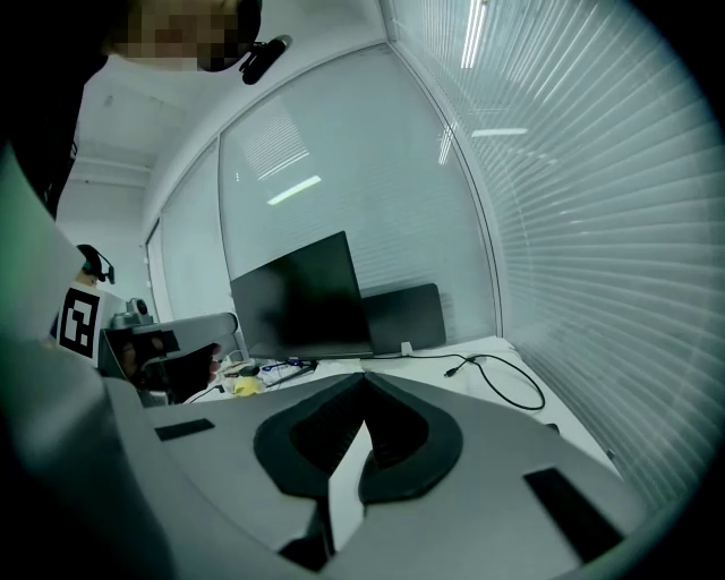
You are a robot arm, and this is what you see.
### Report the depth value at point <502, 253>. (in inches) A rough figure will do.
about 19 in

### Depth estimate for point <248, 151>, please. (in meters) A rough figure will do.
about 0.71 m

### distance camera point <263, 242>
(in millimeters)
about 757 mm

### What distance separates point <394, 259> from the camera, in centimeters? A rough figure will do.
about 62 cm

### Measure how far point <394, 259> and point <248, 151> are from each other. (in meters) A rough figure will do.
about 1.04 m

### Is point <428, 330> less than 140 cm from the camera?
yes

